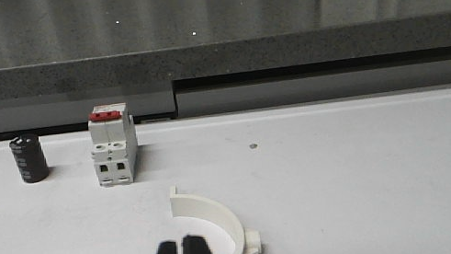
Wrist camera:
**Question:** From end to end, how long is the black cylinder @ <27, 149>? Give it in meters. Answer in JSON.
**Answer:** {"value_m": 0.052}

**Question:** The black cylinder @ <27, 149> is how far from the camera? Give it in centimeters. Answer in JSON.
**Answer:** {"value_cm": 47.8}

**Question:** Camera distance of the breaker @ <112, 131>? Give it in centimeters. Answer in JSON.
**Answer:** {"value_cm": 45.5}

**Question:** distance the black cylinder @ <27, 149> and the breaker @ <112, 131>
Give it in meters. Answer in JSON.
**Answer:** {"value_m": 0.098}

